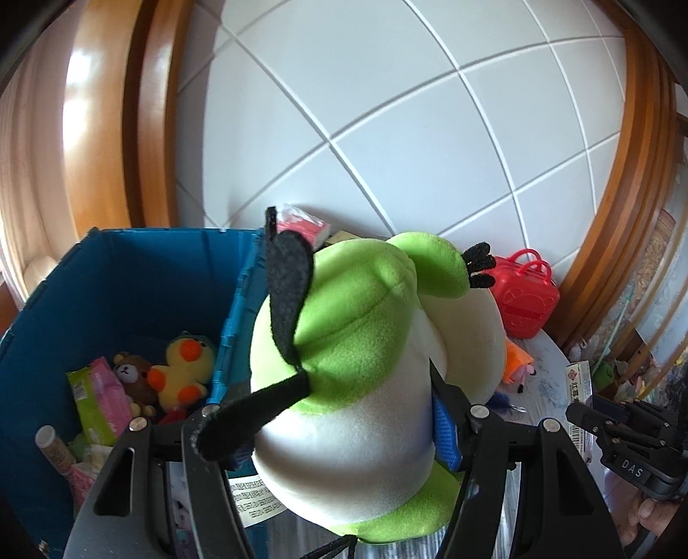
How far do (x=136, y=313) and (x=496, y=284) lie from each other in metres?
0.974

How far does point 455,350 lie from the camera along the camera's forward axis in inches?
6.16

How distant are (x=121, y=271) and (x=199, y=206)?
356mm

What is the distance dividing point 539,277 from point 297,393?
90.9 cm

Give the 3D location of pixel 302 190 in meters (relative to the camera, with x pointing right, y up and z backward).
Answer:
(-0.112, 0.283, -0.699)

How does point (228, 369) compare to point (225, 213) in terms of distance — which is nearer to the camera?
point (228, 369)

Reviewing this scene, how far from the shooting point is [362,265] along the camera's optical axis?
0.094 m

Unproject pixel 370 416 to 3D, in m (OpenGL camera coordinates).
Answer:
(0.009, -0.041, -0.080)

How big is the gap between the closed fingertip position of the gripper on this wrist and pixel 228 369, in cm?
14.1

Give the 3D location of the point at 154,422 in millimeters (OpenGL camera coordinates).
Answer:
(-341, -237, -344)

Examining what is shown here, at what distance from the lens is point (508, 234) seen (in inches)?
30.97

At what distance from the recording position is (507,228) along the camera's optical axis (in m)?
0.774

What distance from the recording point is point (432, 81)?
50.4 cm

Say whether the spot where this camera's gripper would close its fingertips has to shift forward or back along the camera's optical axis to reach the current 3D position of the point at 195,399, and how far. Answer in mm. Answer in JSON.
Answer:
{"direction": "forward", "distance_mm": 273}

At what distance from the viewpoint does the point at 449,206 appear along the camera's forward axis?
2.405 ft

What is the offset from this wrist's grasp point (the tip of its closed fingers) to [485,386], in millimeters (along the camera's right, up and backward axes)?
(101, -32, -27)

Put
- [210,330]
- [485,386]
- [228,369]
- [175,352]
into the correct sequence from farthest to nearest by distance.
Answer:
[210,330], [175,352], [228,369], [485,386]

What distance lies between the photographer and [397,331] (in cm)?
8.9

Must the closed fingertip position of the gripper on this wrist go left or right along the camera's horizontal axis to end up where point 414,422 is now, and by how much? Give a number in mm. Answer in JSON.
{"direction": "right", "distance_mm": 26}

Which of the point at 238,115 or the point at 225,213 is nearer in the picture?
the point at 238,115

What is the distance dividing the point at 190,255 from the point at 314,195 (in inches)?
15.67

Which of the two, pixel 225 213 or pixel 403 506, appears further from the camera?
pixel 225 213

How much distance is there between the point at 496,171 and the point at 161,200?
983 millimetres

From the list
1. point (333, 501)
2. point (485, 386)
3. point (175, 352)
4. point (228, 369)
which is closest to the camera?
point (333, 501)

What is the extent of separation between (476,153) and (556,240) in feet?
1.765

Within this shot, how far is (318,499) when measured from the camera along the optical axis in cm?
7.4

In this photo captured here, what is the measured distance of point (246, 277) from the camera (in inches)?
12.67
